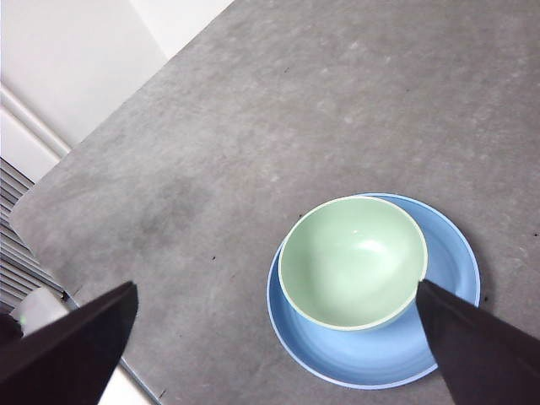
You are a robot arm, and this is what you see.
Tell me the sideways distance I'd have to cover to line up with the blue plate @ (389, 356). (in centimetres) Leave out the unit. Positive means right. 9.8
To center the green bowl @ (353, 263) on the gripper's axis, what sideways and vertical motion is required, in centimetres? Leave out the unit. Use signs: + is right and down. 8.1, 13.6
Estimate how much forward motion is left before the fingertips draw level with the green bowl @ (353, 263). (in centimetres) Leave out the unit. 24.8
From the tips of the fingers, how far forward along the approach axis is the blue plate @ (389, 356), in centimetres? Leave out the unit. 15.9
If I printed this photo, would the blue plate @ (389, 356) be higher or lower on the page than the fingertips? lower
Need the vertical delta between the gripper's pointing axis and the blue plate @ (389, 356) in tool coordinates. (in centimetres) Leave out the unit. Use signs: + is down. 17.6
